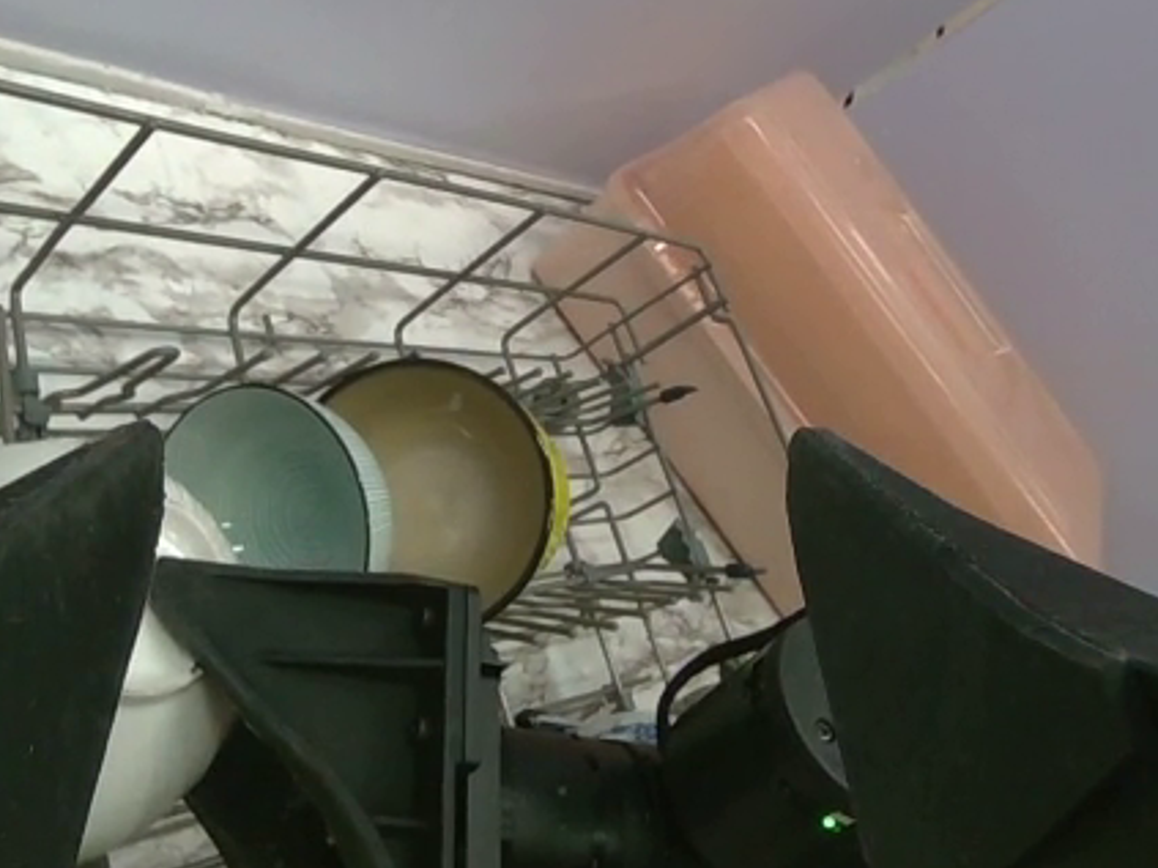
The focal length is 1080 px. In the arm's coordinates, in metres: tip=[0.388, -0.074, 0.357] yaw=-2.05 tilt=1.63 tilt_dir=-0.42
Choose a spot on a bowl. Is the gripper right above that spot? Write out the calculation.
Bowl: pixel (472, 466)
Where the gripper would land: left of the image
Gap right in the image ≈ 0.167 m
Gap up in the image ≈ 0.202 m
Image right, in the arm's axes = (cos(yaw), sin(yaw)) = (cos(-2.05), sin(-2.05)) = (-0.461, -0.887)
Image up, in the arm's axes = (-sin(yaw), cos(yaw)) = (0.887, -0.461)
Move = gap right × image right + gap up × image up = 0.167 × (-0.461, -0.887) + 0.202 × (0.887, -0.461) = (0.102, -0.241) m
Goal = tip + move = (0.388, -0.074) + (0.102, -0.241) = (0.490, -0.315) m
Length of the move = √(0.102² + (-0.241)²) = 0.262 m
Lined up (within 0.02 m)? 0.262 ≥ 0.02, so no
